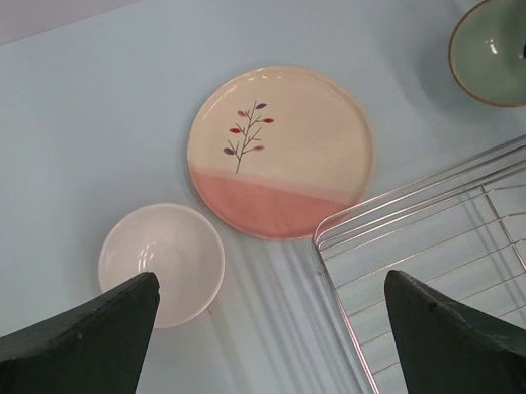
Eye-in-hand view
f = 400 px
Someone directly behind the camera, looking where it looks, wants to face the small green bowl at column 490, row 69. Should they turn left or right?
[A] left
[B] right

B

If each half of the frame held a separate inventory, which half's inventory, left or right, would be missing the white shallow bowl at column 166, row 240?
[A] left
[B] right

B

